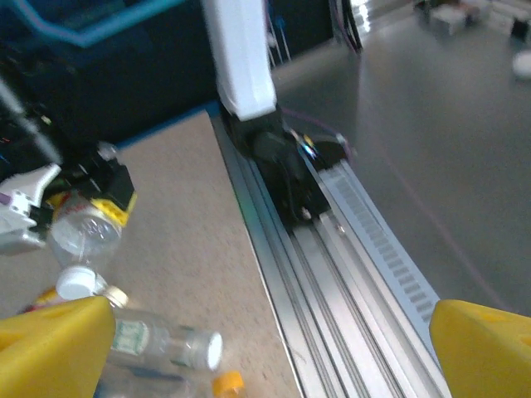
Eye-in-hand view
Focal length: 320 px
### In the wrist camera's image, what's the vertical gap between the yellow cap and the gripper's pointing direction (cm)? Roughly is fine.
Down 22 centimetres.

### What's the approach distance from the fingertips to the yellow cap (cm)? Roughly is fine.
13 centimetres.

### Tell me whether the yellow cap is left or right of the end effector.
Left.

